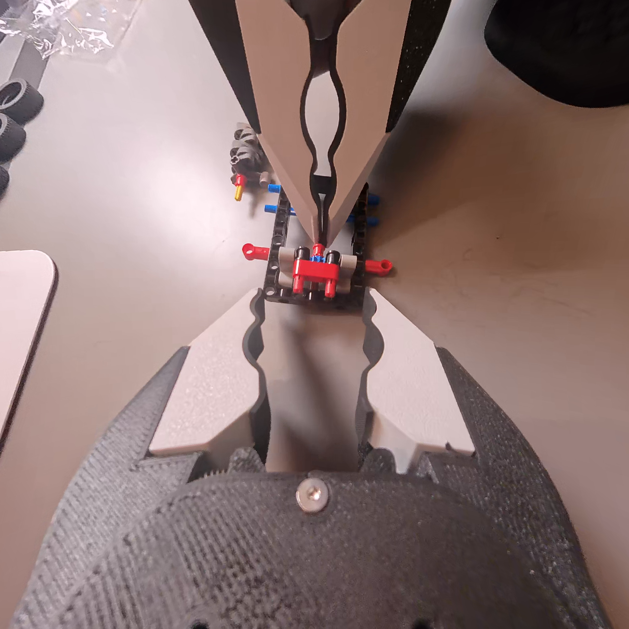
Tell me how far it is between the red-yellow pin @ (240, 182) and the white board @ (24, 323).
approximately 18.9 cm

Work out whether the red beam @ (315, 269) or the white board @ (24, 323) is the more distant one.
the white board

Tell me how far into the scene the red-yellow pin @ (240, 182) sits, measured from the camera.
approximately 18.2 cm

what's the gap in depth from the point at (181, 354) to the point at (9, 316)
approximately 10.9 cm

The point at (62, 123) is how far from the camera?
approximately 25.6 cm

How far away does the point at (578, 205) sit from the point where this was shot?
approximately 15.3 cm

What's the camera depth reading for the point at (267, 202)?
approximately 19.1 cm

